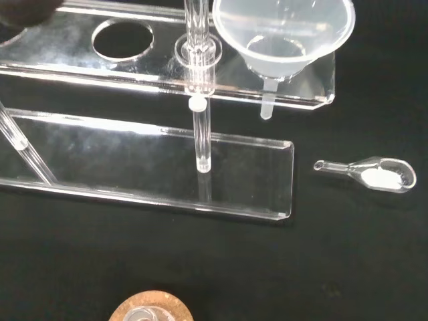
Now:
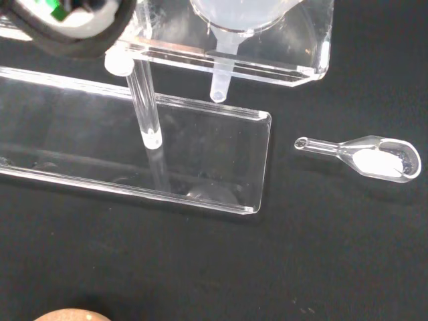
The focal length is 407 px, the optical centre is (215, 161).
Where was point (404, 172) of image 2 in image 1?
[403, 184]
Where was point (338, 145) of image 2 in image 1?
[348, 165]
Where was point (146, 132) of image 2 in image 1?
[200, 158]
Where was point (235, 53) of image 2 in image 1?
[275, 90]
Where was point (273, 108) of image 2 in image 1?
[293, 138]
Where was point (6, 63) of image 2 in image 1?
[89, 115]
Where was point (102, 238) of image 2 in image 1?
[169, 241]
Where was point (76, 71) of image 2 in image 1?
[142, 118]
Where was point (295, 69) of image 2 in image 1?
[314, 98]
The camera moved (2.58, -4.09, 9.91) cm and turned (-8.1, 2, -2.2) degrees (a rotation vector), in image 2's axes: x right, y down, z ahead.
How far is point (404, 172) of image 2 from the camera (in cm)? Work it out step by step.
In image 1: (403, 184)
Lens distortion: small
Corrected for the turn = (403, 184) rotated by (8.1, -2, 2.2) degrees = (386, 133)
Shift in y = 133 - 172 = -39 px
Pixels from centre = 133 - 161 = -28 px
Depth = (focal length · move down - pixels from centre · move ahead) / shift = (407 · (-4.09) - (-28) · 9.91) / (-39) = (-1664.63 - (-277.48)) / (-39) = -1387.15 / (-39) = 35.6 cm
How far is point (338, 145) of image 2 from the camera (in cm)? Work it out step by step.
In image 1: (348, 165)
Lens distortion: small
Corrected for the turn = (348, 165) rotated by (8.1, -2, 2.2) degrees = (334, 112)
Shift in y = 112 - 145 = -33 px
Pixels from centre = 112 - 161 = -49 px
Depth = (focal length · move down - pixels from centre · move ahead) / shift = (407 · (-4.09) - (-49) · 9.91) / (-33) = (-1664.63 - (-485.59)) / (-33) = -1179.04 / (-33) = 35.7 cm
